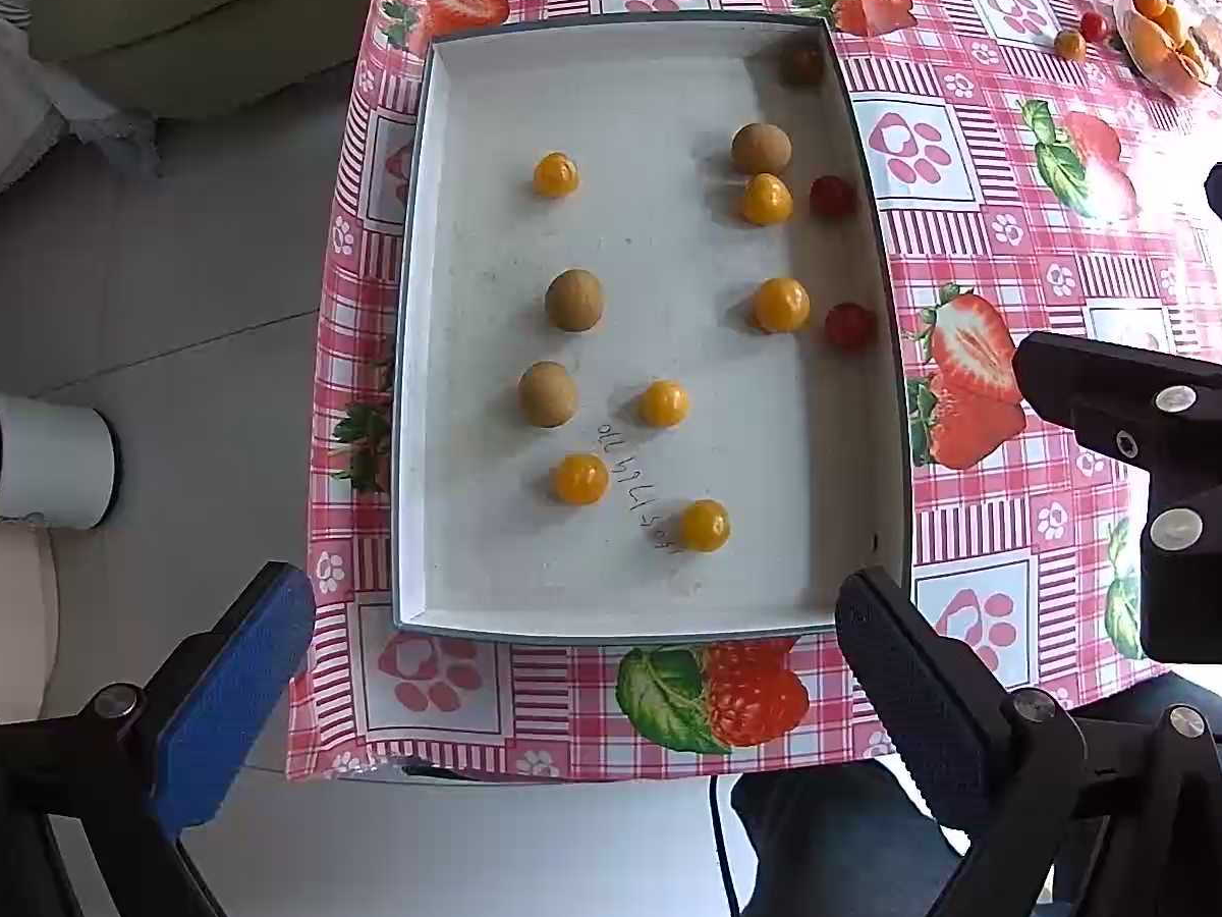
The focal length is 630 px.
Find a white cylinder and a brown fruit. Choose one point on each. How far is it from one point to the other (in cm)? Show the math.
White cylinder: at (36, 462), depth ~ 76.7 cm
Brown fruit: at (573, 301), depth ~ 26.1 cm
Difference across the image ~ 91.4 cm
Depth difference = 76.7 - 26.1 = 50.6 cm
Straight-line distance = sqrt(difference across the image**2 + depth difference**2) = sqrt(91.4**2 + 50.6**2) = 104.5 cm
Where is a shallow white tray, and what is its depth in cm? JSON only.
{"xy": [794, 429], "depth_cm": 26.2}
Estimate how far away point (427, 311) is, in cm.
29.3
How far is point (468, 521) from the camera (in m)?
0.274
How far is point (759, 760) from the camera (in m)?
0.233
